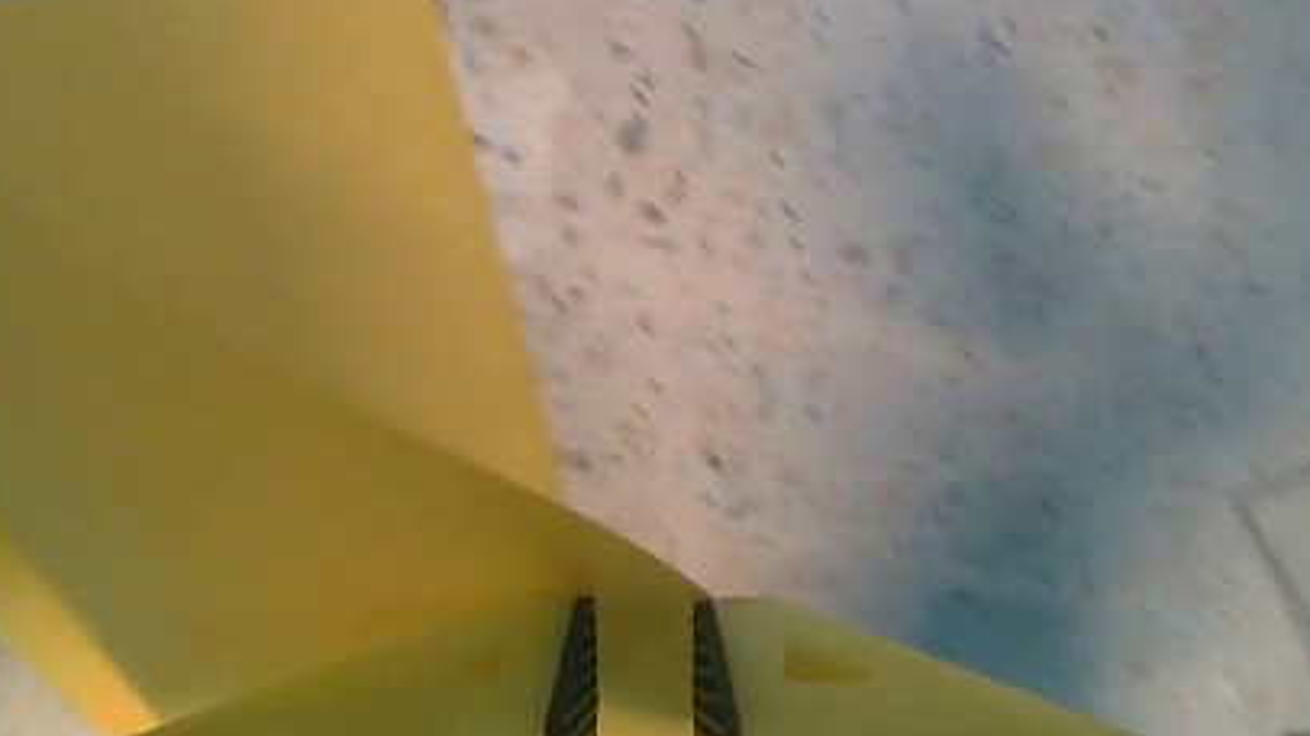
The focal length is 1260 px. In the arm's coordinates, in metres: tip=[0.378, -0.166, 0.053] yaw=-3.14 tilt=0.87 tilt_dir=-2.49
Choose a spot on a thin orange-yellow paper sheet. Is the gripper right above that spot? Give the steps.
Thin orange-yellow paper sheet: at (117, 276)
Going straight down, the gripper lands at: (349, 538)
Error right in the image ≈ -0.023 m
Error up in the image ≈ 0.027 m
Image right, in the arm's axes = (cos(yaw), sin(yaw)) = (cos(-3.14), sin(-3.14)) = (-1.000, -0.002)
Image up, in the arm's axes = (-sin(yaw), cos(yaw)) = (0.002, -1.000)
Move = error right * image right + error up * image up = -0.023 * (-1.000, -0.002) + 0.027 * (0.002, -1.000) = (0.023, -0.027) m
New position = tip + move = (0.378, -0.166) + (0.023, -0.027) = (0.401, -0.193) m
Length of the move = sqrt(0.023^2 + (-0.027)^2) = 0.035 m
Lined up (within 0.02 m)? 0.035 >= 0.02, so no
